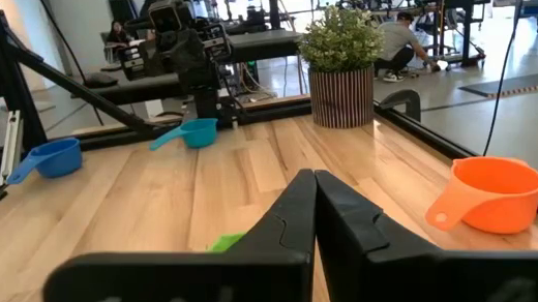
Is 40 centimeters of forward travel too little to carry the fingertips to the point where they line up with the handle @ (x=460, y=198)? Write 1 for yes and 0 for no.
0
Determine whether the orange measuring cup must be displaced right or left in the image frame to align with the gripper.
left
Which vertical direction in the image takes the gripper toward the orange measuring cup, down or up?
down
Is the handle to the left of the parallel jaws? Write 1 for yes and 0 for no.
0
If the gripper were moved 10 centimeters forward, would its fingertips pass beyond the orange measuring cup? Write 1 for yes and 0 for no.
0
